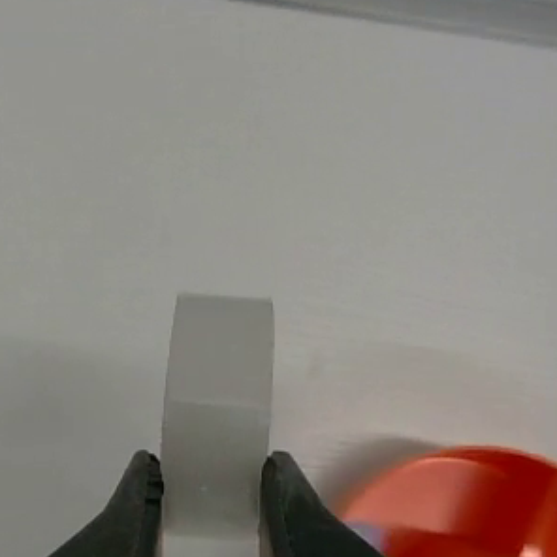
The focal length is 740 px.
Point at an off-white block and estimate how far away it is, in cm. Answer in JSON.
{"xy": [221, 349], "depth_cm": 14.1}
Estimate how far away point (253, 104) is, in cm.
43.5
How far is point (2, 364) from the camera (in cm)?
41.5
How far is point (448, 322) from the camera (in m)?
0.41
